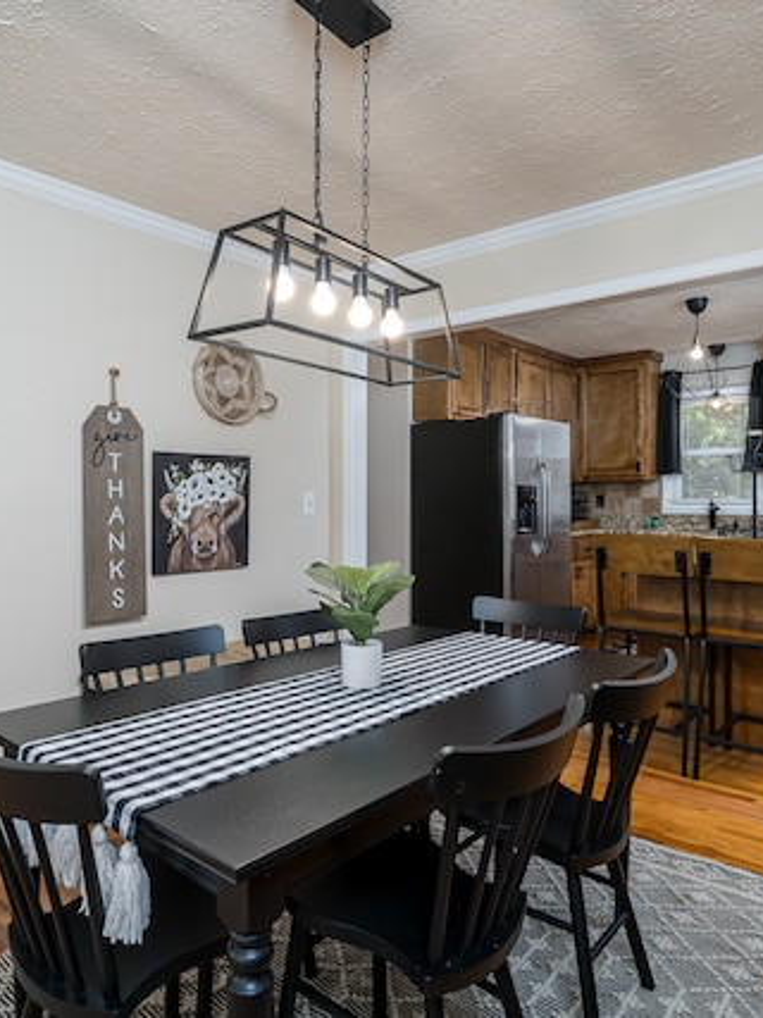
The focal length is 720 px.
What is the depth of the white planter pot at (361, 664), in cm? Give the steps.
Edge pixels: (368, 639), (368, 689)
Physical span ≈ 13.4 cm
Span in the image = 689 − 639 = 50 px
Distance = focal length × physical span ÷ span in the image = 720 × 13.4 ÷ 50 = 193.0 cm
